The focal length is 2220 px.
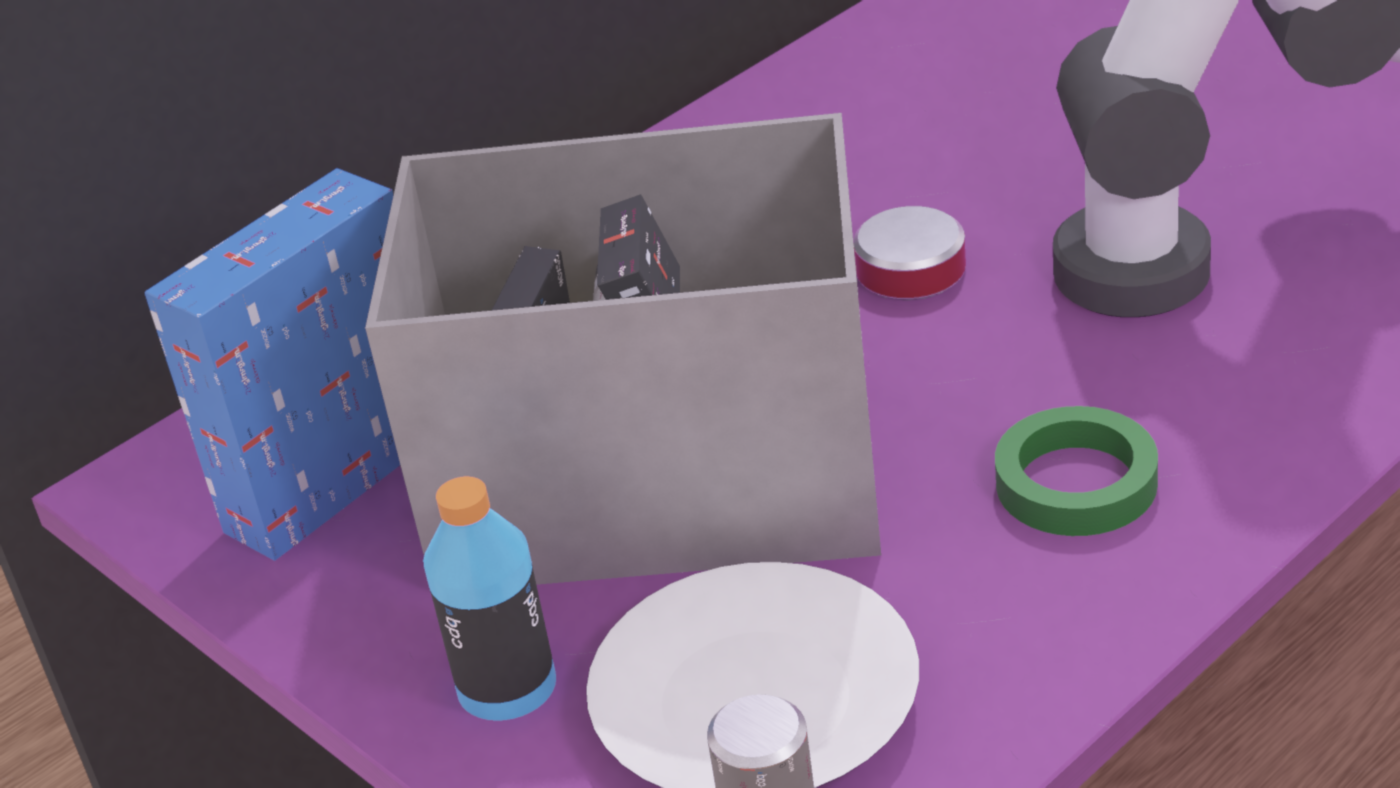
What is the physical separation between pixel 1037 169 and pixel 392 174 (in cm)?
53.4

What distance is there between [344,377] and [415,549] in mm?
128

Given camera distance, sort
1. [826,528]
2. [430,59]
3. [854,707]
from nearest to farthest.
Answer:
[854,707] < [826,528] < [430,59]

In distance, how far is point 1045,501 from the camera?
1.454 m

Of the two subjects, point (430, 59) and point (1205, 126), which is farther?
point (430, 59)

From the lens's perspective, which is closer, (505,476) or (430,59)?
(505,476)

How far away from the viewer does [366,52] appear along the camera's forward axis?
1.791 m

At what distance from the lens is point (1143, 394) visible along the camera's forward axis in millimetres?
1568

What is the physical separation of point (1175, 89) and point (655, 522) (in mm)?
472

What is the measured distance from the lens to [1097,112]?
5.076ft

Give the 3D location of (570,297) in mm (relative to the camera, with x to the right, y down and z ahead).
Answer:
(-92, -69, 1579)

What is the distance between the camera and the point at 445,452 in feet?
4.644

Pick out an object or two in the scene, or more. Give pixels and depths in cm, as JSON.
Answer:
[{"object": "bottle", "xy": [487, 606], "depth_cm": 132.9}, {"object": "can", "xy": [909, 253], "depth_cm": 167.9}]

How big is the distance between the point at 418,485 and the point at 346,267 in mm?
168

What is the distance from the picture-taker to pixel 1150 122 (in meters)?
1.547

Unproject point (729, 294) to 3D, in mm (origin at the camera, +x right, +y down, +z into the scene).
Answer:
(18, -60, 1340)

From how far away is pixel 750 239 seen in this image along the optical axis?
1548 mm

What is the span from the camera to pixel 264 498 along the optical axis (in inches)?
59.32
